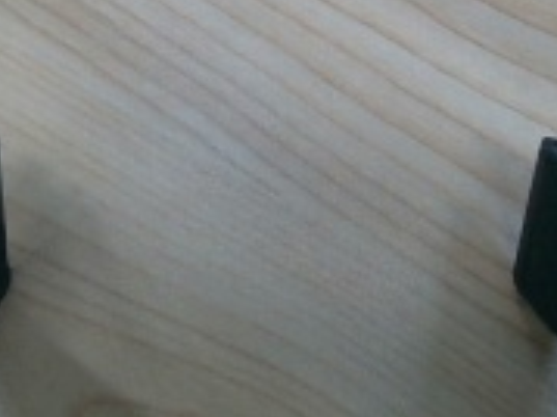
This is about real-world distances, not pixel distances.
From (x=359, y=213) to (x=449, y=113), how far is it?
2.5cm

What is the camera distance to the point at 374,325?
0.341 ft

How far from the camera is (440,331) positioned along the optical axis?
0.105 m

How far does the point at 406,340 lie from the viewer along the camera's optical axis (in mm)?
104

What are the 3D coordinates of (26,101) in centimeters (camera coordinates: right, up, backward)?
(-4.4, 1.9, -11.2)

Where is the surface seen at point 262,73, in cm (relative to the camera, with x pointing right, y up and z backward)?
(-0.3, 2.4, -11.9)

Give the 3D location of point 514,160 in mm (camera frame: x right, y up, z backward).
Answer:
(39, 8, -117)

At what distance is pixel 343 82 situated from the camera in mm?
120

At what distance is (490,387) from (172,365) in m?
0.045

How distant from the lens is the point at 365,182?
113 millimetres

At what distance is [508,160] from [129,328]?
0.067 meters

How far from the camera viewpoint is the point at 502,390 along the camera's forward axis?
0.102m

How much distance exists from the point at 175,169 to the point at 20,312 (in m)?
0.033

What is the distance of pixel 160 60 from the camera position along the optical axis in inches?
4.64

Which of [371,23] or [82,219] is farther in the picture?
[371,23]

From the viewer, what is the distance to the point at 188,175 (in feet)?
0.361

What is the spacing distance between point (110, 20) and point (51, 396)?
6.6cm

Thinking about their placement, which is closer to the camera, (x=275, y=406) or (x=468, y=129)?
(x=275, y=406)

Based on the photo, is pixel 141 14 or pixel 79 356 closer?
pixel 79 356

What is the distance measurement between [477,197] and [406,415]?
0.120 ft

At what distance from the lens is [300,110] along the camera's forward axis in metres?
0.117
